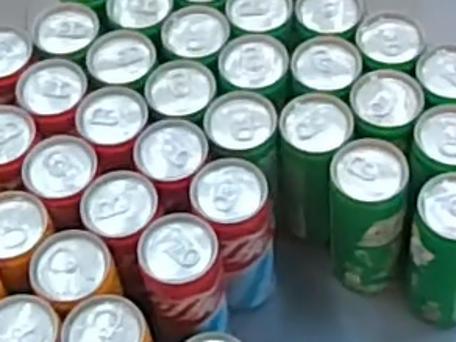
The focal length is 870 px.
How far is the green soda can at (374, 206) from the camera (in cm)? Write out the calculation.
Edge pixels: (369, 138), (369, 293)
Actual size ≈ 11.9 cm
Size in pixels = 293 − 138 = 155 px
Distance = focal length × actual size ÷ size in pixels = 870 × 11.9 ÷ 155 = 66.8 cm
